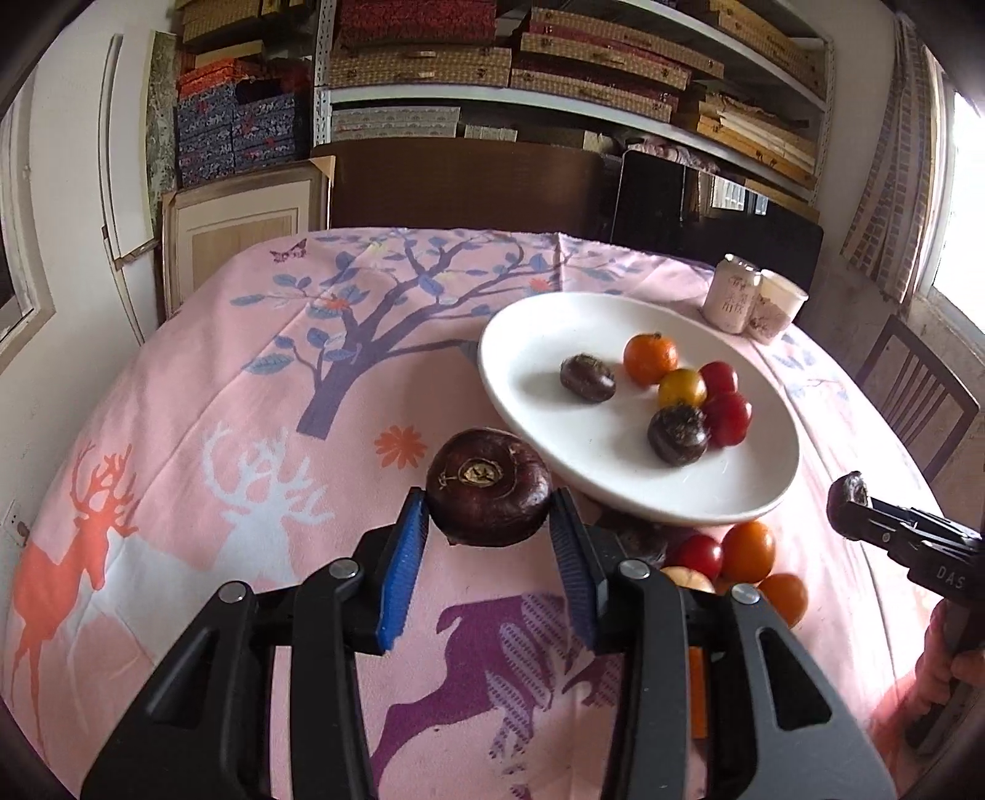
To push the red tomato at (726, 412) away from the dark fruit at (487, 479), which side of the red tomato at (726, 412) does my hand go on, right or left, from the camera's view?
=> left
If this photo were mirrored left-to-right, would the dark fruit at (487, 479) then appear to the right of the red tomato at (726, 412)?
=> yes
Does `assert z(the red tomato at (726, 412)) >= z(the dark fruit at (487, 479))` pass, with z the distance along the camera's optical axis?
=> yes
